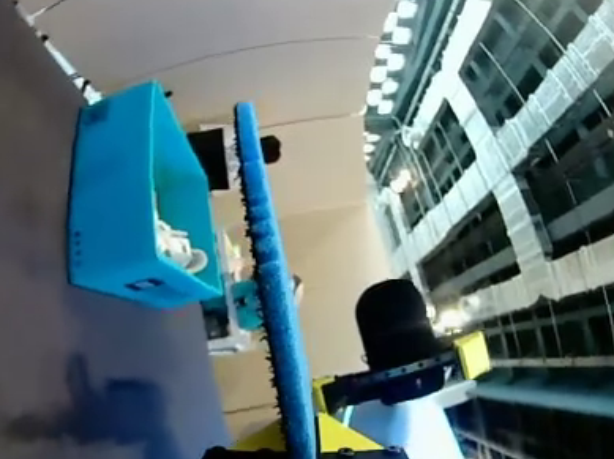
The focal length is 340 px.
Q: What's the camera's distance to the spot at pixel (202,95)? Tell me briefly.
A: The distance between the lens and the spot at pixel (202,95) is 2026 mm.
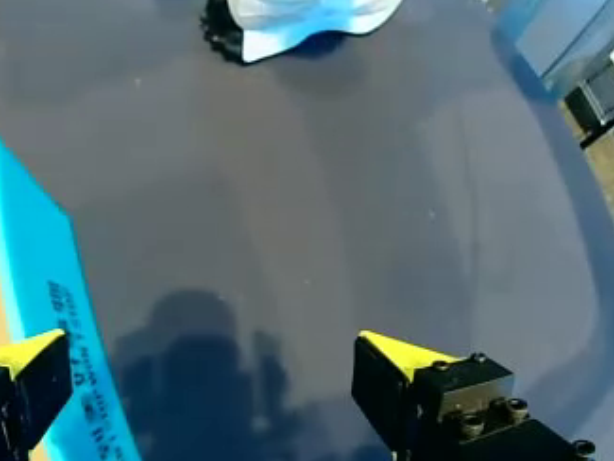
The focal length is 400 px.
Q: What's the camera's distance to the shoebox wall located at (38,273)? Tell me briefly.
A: The distance between the lens and the shoebox wall located at (38,273) is 187 mm.
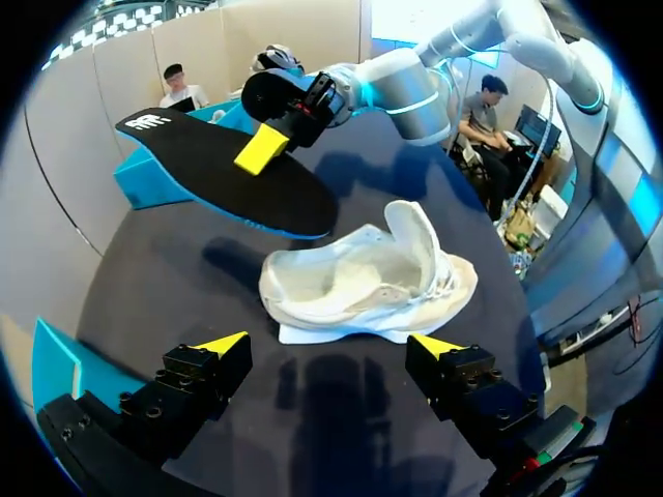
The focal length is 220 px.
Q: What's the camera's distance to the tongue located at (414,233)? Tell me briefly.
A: The distance between the lens and the tongue located at (414,233) is 199 mm.
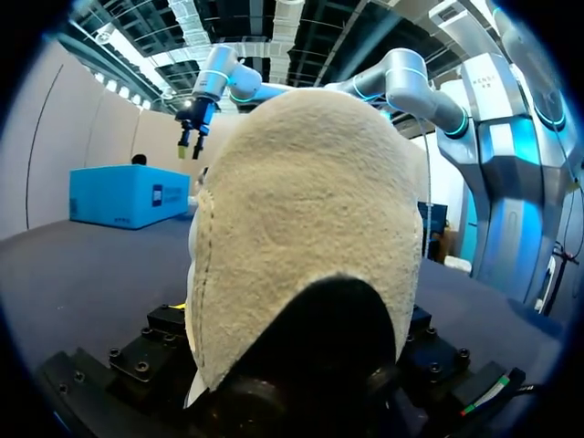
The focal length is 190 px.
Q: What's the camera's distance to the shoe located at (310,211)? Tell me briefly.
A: The distance between the lens and the shoe located at (310,211) is 42 mm.
